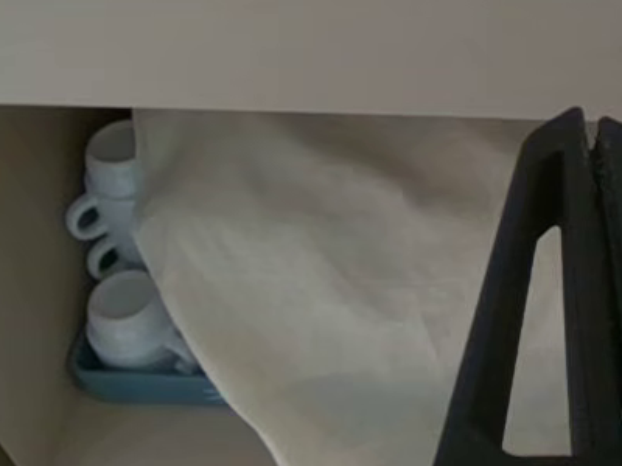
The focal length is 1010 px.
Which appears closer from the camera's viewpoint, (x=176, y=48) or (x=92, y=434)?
(x=176, y=48)

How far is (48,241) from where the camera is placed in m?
0.81

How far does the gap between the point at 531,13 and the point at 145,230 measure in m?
0.43

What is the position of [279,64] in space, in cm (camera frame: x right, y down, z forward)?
(-1.2, -7.4, 44.9)

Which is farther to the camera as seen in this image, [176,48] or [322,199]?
[322,199]

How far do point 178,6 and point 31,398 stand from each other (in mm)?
451

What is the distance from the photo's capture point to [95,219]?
0.84m

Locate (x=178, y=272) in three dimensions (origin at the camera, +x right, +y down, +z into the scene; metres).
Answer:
(-0.091, 0.027, 0.760)

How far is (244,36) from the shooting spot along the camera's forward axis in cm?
44.0

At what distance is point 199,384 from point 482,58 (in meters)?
0.47

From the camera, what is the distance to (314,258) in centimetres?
72.8

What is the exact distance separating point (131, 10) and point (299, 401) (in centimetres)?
38.7

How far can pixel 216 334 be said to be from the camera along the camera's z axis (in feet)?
2.48

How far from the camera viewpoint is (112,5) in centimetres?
44.1

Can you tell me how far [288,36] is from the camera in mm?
435

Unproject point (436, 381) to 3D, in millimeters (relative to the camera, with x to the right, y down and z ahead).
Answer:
(92, 106, 735)

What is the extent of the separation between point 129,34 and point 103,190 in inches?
14.79

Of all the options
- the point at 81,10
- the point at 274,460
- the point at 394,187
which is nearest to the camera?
the point at 81,10

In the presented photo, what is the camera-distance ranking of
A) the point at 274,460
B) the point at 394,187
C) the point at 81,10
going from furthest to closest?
the point at 274,460 > the point at 394,187 > the point at 81,10

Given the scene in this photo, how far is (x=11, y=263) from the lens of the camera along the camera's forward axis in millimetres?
766

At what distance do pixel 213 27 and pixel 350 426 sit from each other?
39.9 centimetres

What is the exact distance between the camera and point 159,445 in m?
0.83
